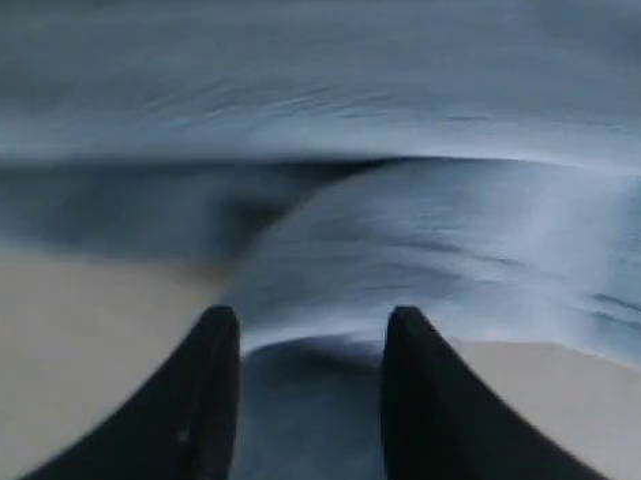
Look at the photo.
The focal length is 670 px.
### Does the gap between the lens and the point at (x=224, y=254) exceed 320 millimetres? Return JSON.
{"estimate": false}

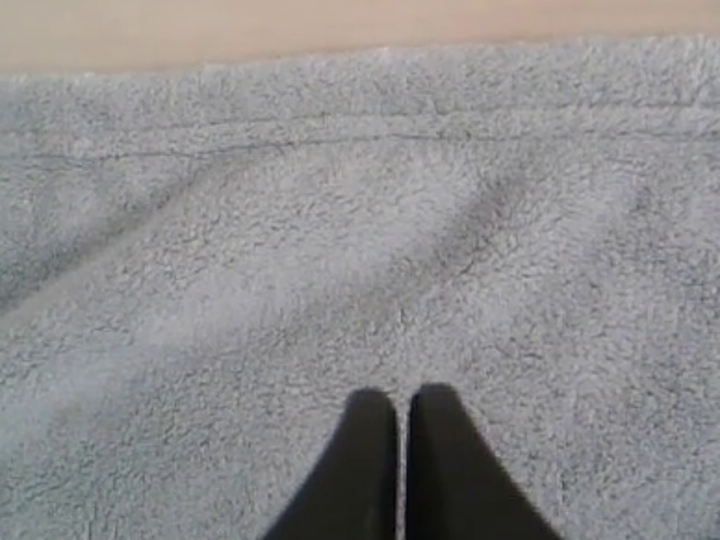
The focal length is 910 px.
### Does the gap between the lens and the point at (x=19, y=381) exceed 410 millimetres? Return JSON.
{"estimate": false}

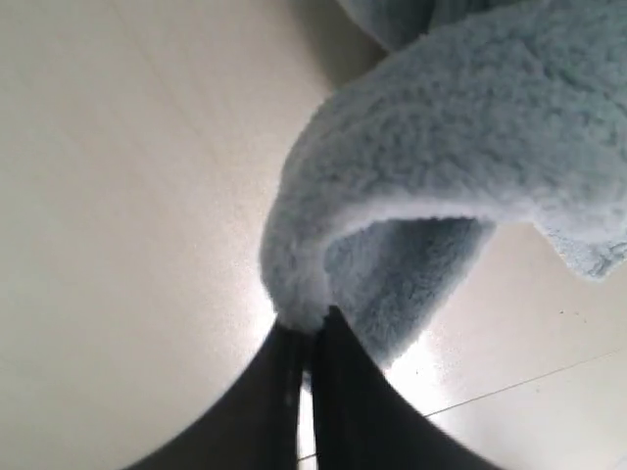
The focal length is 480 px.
### Does the gap between the lens and the point at (x=163, y=235) exceed 100 millimetres? Return JSON.
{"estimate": true}

